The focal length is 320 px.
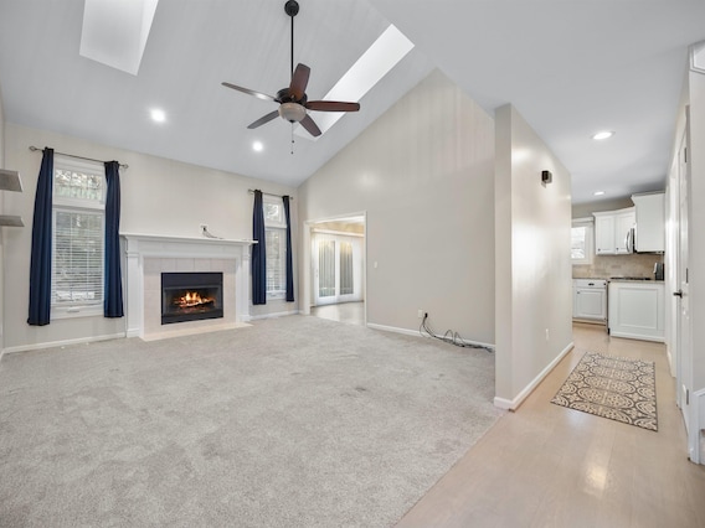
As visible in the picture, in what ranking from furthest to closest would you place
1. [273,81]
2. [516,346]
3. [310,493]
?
[273,81], [516,346], [310,493]

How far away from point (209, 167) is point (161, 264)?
6.49 feet

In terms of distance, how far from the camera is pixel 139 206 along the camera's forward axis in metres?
4.99

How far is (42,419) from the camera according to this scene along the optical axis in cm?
221

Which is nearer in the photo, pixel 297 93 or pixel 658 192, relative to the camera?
pixel 297 93

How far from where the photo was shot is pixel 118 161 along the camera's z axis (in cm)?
474

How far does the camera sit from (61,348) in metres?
4.07

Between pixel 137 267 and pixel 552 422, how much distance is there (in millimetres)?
5614

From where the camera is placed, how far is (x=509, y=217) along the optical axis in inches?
101

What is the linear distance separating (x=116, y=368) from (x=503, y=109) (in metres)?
4.54

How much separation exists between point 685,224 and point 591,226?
4880 mm

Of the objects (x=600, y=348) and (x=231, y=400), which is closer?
(x=231, y=400)

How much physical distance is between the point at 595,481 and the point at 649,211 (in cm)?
505

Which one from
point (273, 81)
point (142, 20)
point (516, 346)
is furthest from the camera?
point (273, 81)

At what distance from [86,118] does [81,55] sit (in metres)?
1.03

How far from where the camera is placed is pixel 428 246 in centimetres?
498

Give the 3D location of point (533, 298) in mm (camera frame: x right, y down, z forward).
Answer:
(1664, 317, 3035)

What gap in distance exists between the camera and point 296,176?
6817 mm

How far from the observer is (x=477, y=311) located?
4.53m

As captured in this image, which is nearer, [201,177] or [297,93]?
[297,93]

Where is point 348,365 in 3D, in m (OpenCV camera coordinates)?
(-0.06, 1.15, 3.60)

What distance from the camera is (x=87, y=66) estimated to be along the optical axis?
138 inches

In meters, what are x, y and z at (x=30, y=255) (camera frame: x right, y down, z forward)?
(-4.28, -0.11, 4.00)
